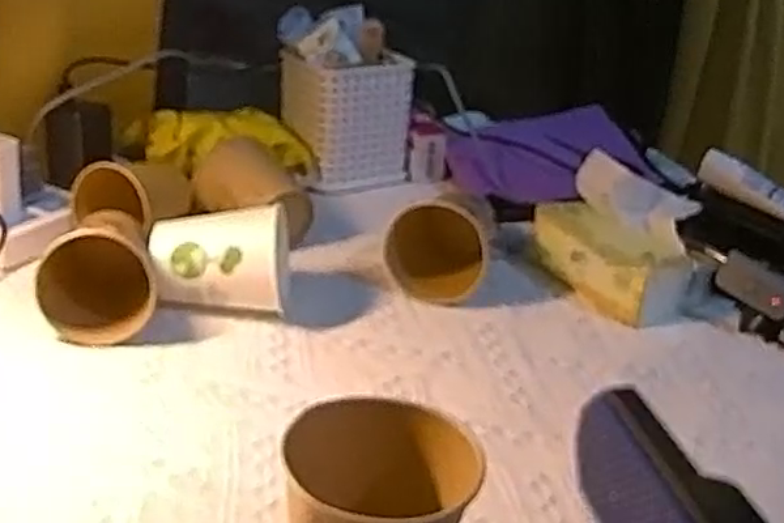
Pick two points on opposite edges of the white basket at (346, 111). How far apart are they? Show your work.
Physical size ≈ 11.4 cm
Edge pixels: (285, 120), (409, 120)
Apparent size = 409 - 285 = 124 px
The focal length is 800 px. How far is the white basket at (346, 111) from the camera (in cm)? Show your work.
Distance from the camera = focal length · physical size / apparent size = 800 · 11.4 / 124 = 73.5 cm
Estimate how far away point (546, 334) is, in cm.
49.8
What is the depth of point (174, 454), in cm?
38.0
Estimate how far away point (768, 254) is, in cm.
59.8
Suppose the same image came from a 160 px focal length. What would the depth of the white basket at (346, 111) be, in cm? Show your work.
Distance from the camera = focal length · physical size / apparent size = 160 · 11.4 / 124 = 14.7 cm
